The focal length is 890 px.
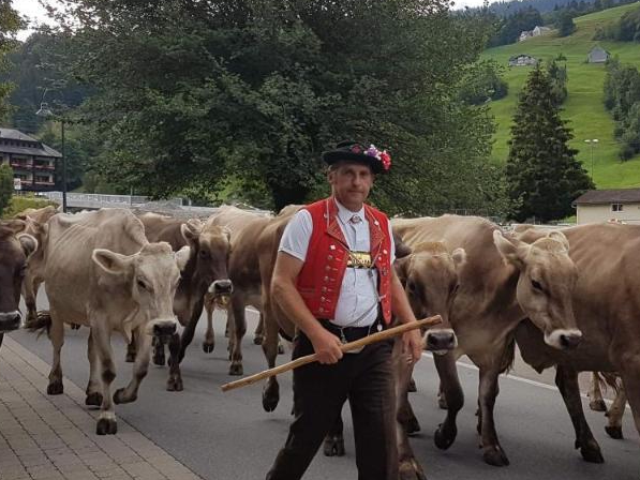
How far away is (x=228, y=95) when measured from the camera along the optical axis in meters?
21.7

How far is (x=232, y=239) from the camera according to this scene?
12355mm

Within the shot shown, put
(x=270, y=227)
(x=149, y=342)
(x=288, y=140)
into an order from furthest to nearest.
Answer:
(x=288, y=140) > (x=270, y=227) > (x=149, y=342)

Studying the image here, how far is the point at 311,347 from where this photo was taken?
16.5 ft

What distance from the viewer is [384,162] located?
485 centimetres

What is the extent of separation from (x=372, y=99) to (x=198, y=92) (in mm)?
4448

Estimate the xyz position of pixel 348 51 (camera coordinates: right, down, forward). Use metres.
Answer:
(0.79, -4.94, 23.42)

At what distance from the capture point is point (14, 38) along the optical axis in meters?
26.4

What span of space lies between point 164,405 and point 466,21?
731 inches

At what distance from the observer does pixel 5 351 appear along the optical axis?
13.5 m

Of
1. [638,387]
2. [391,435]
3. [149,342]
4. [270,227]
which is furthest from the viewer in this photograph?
[270,227]

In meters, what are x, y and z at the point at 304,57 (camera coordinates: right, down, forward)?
(-0.35, -4.59, 22.48)

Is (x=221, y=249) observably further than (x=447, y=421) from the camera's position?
Yes

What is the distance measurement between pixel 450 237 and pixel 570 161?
57282mm

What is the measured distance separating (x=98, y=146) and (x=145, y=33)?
139 inches

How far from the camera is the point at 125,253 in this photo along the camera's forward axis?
959 cm

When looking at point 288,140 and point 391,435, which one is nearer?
point 391,435

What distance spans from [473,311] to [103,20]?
18875mm

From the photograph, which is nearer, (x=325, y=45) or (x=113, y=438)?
(x=113, y=438)

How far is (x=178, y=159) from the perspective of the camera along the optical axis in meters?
23.2

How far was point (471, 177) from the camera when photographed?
83.3 feet

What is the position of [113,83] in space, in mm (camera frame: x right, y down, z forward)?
(-5319, -4080, 23763)

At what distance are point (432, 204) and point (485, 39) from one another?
492 centimetres
